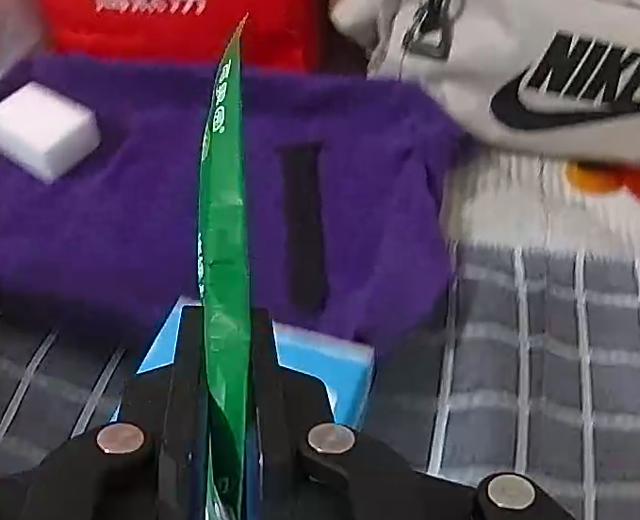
Operator: Is the gap between the camera and the point at (69, 463) smaller than 3 cm? True or false?
Robot: False.
Operator: Seen from the camera, which is farther off, the point at (252, 85) or the point at (342, 247)? Use a full sentence.
Robot: Between the point at (252, 85) and the point at (342, 247), the more distant from the lens is the point at (252, 85).
Operator: Depth of the point at (396, 226) from the viewer? Use a full sentence.
Robot: The range from the camera to the point at (396, 226) is 31.6 cm.
Operator: Identify the one closer to the camera: the point at (296, 81) or the point at (604, 42). Use a full sentence.
Robot: Between the point at (296, 81) and the point at (604, 42), the one closer to the camera is the point at (604, 42).
Operator: What's the as-the-crow-flies distance from the point at (342, 247) to the point at (252, 85)? Use a full sentence.
Robot: In the real scene, the point at (342, 247) and the point at (252, 85) are separated by 14.5 cm, point to point.
Operator: How far back from the lens is the point at (447, 122)? Tell me briefly.
Robot: The point at (447, 122) is at a depth of 35.6 cm.
